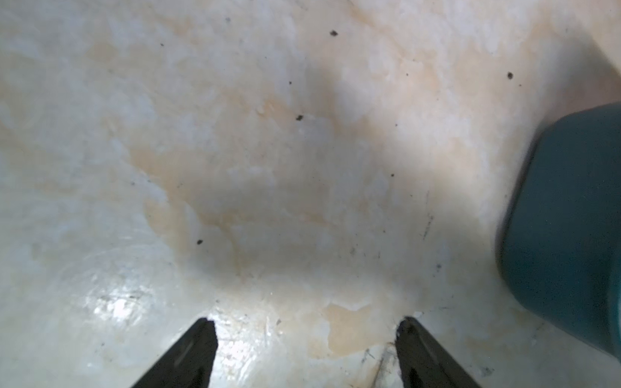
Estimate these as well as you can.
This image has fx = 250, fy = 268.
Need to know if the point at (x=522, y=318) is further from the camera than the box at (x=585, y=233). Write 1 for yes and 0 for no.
1
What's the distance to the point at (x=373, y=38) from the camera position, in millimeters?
145 mm
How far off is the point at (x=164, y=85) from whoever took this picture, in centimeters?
11 cm
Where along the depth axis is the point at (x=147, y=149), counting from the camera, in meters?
0.11 m
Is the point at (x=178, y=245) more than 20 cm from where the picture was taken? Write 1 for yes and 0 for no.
0
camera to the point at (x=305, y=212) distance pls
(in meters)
0.14 m
